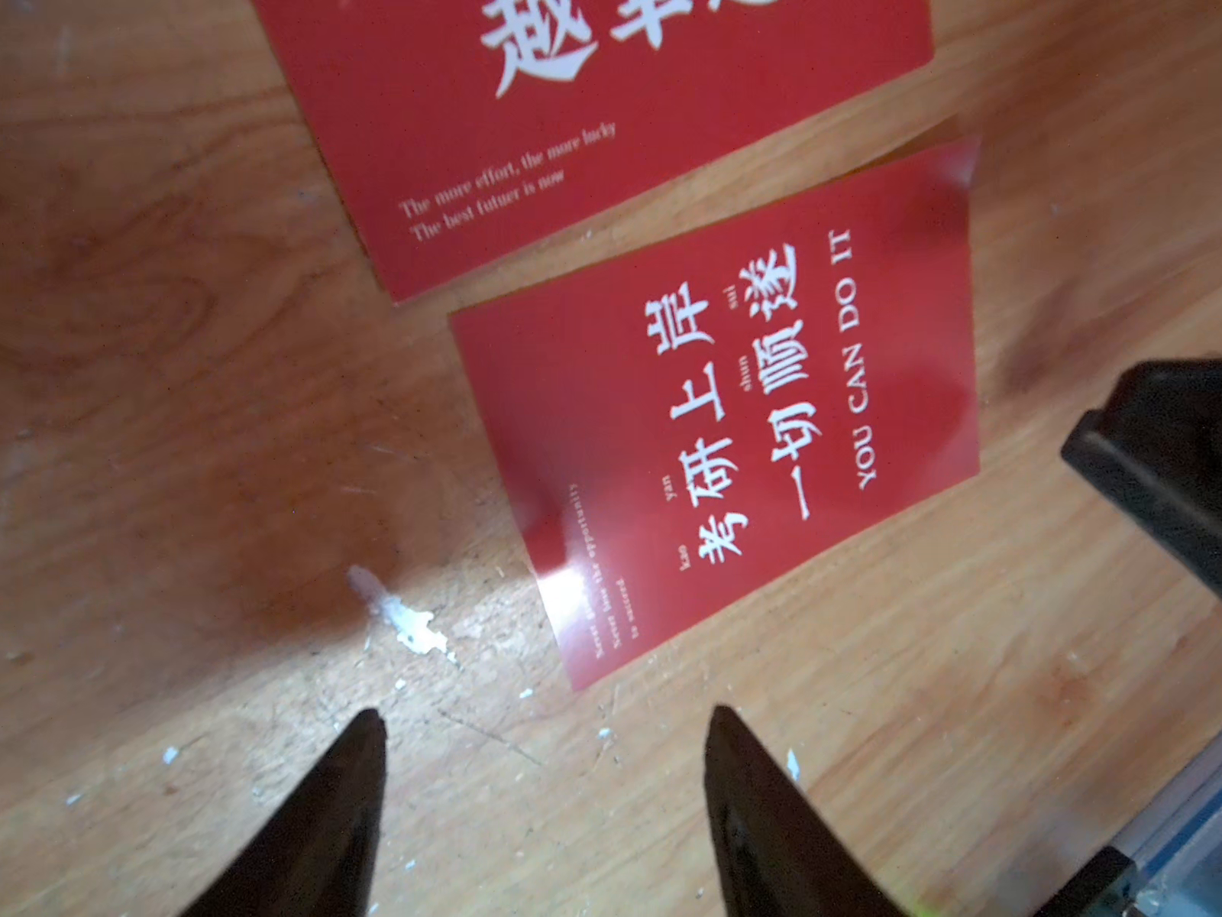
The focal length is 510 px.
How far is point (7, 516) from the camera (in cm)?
8.7
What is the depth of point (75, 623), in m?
0.093
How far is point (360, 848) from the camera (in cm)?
8.4
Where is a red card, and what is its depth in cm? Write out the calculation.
Pixel: (727, 390)
Edges: (710, 227), (821, 550)
Size in the image = √((821 - 710)² + (550 - 227)²) = 342 px
Physical size ≈ 9.5 cm
Distance from the camera = focal length × physical size / size in the image = 510 × 9.5 / 342 = 14.2 cm
